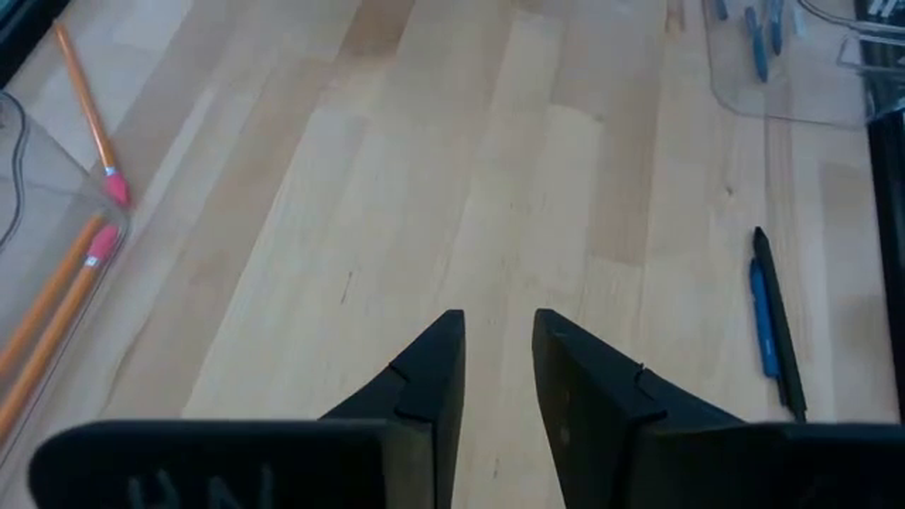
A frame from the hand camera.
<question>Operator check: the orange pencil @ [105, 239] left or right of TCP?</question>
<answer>left</answer>
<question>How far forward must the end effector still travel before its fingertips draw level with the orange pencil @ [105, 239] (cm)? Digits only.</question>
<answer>21.0</answer>
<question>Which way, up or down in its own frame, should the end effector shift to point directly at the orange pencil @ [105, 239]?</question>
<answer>down</answer>
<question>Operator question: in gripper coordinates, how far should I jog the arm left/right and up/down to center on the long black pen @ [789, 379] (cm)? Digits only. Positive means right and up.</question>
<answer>22.0, -13.0</answer>
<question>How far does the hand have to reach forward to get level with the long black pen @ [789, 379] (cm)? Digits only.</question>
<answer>17.2</answer>
